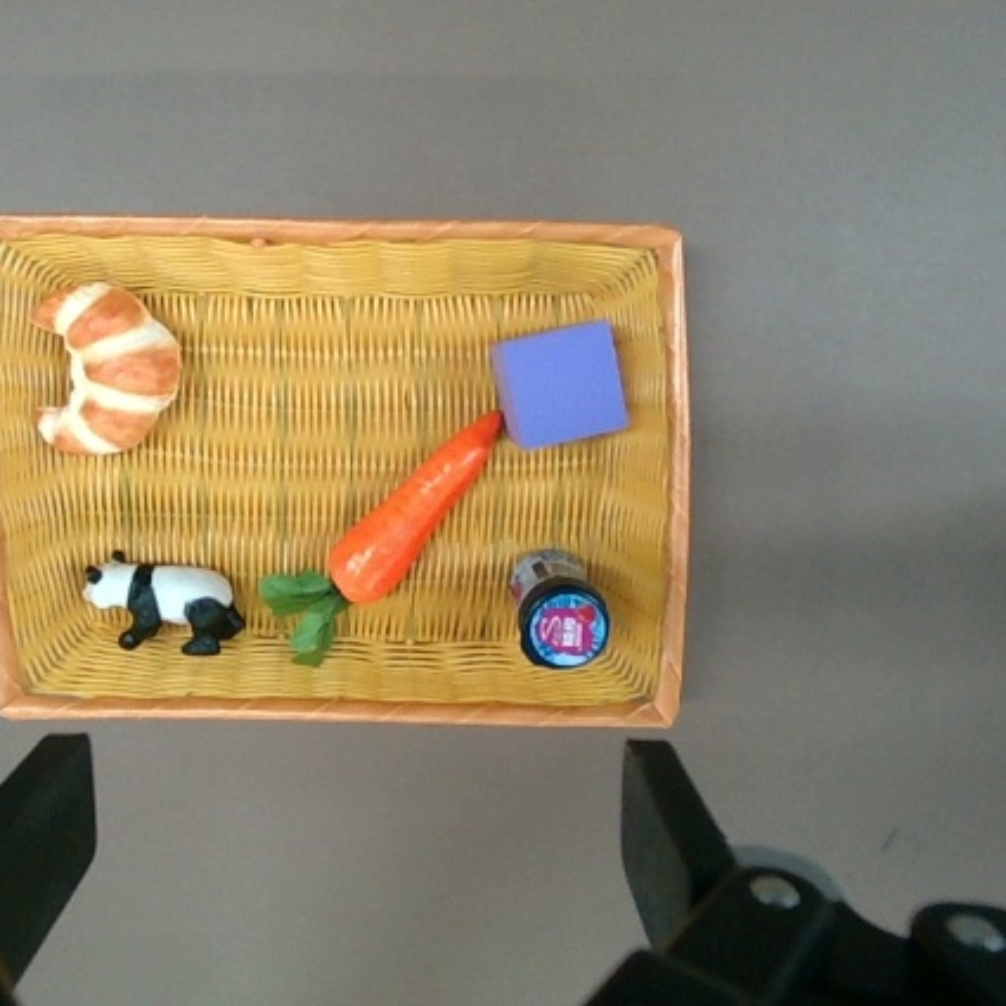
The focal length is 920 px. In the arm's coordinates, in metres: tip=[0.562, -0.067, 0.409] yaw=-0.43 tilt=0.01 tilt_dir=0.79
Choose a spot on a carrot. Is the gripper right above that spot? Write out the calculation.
Carrot: at (377, 550)
Where the gripper would land: (395, 506)
Error right in the picture ≈ -0.011 m
Error up in the picture ≈ -0.025 m
Picture right, in the arm's axes = (cos(yaw), sin(yaw)) = (cos(-0.43), sin(-0.43)) = (0.909, -0.417)
Picture up, in the arm's axes = (-sin(yaw), cos(yaw)) = (0.417, 0.909)
Move = error right · picture right + error up · picture up = -0.011 · (0.909, -0.417) + (-0.025) · (0.417, 0.909) = (-0.020, -0.018) m
Target = tip + move = (0.562, -0.067) + (-0.020, -0.018) = (0.542, -0.085) m
Distance to move = √((-0.020)² + (-0.018)²) = 0.027 m
Lined up (within 0.02 m)? 0.027 ≥ 0.02, so no
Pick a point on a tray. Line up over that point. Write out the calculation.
Tray: at (337, 337)
Where the gripper would land: (395, 506)
Error right in the picture ≈ -0.034 m
Error up in the picture ≈ 0.101 m
Picture right, in the arm's axes = (cos(yaw), sin(yaw)) = (cos(-0.43), sin(-0.43)) = (0.909, -0.417)
Picture up, in the arm's axes = (-sin(yaw), cos(yaw)) = (0.417, 0.909)
Move = error right · picture right + error up · picture up = -0.034 · (0.909, -0.417) + 0.101 · (0.417, 0.909) = (0.011, 0.106) m
Target = tip + move = (0.562, -0.067) + (0.011, 0.106) = (0.573, 0.039) m
Distance to move = √(0.011² + 0.106²) = 0.107 m
Lined up before the move (within 0.02 m)? 0.107 ≥ 0.02, so no
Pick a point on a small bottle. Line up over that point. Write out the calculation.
Small bottle: at (562, 614)
Where the gripper would land: (395, 506)
Error right in the picture ≈ 0.089 m
Error up in the picture ≈ -0.053 m
Picture right, in the arm's axes = (cos(yaw), sin(yaw)) = (cos(-0.43), sin(-0.43)) = (0.909, -0.417)
Picture up, in the arm's axes = (-sin(yaw), cos(yaw)) = (0.417, 0.909)
Move = error right · picture right + error up · picture up = 0.089 · (0.909, -0.417) + (-0.053) · (0.417, 0.909) = (0.059, -0.085) m
Target = tip + move = (0.562, -0.067) + (0.059, -0.085) = (0.621, -0.152) m
Distance to move = √(0.059² + (-0.085)²) = 0.103 m
Lined up before the move (within 0.02 m)? 0.103 ≥ 0.02, so no
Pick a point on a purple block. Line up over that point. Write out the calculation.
Purple block: at (557, 377)
Where the gripper would land: (395, 506)
Error right in the picture ≈ 0.091 m
Error up in the picture ≈ 0.073 m
Picture right, in the arm's axes = (cos(yaw), sin(yaw)) = (cos(-0.43), sin(-0.43)) = (0.909, -0.417)
Picture up, in the arm's axes = (-sin(yaw), cos(yaw)) = (0.417, 0.909)
Move = error right · picture right + error up · picture up = 0.091 · (0.909, -0.417) + 0.073 · (0.417, 0.909) = (0.113, 0.028) m
Target = tip + move = (0.562, -0.067) + (0.113, 0.028) = (0.675, -0.039) m
Distance to move = √(0.113² + 0.028²) = 0.116 m
Lined up before the move (within 0.02 m)? 0.116 ≥ 0.02, so no
